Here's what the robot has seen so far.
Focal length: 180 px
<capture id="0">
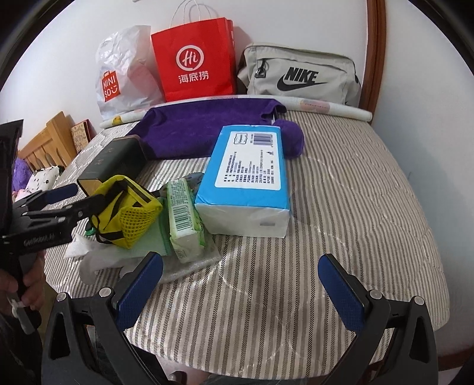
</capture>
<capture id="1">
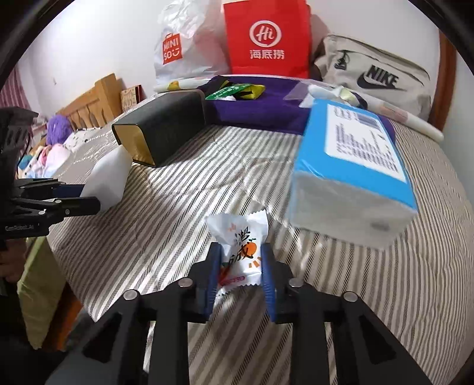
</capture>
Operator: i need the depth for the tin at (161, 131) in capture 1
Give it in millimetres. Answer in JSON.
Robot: {"answer_mm": 192}
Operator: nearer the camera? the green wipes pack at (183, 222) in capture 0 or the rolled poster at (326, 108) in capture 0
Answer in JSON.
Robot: {"answer": "green wipes pack"}
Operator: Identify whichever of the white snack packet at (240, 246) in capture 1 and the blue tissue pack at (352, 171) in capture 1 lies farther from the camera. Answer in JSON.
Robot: {"answer": "white snack packet"}
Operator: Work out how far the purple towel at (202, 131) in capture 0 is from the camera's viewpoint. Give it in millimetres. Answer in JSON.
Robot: {"answer_mm": 368}
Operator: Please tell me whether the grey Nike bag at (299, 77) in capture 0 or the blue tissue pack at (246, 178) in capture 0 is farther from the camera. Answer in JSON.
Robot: {"answer": "grey Nike bag"}
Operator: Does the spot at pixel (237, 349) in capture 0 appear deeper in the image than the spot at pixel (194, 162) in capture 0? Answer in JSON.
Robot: {"answer": false}
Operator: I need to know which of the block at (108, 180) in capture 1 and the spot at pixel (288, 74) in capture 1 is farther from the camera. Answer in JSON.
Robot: {"answer": "spot at pixel (288, 74) in capture 1"}
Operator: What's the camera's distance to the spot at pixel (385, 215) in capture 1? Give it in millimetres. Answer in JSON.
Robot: {"answer_mm": 88}
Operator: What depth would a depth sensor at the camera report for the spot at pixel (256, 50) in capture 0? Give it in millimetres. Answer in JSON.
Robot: {"answer_mm": 383}
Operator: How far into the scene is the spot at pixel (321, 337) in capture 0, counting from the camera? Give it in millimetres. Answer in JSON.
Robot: {"answer_mm": 128}
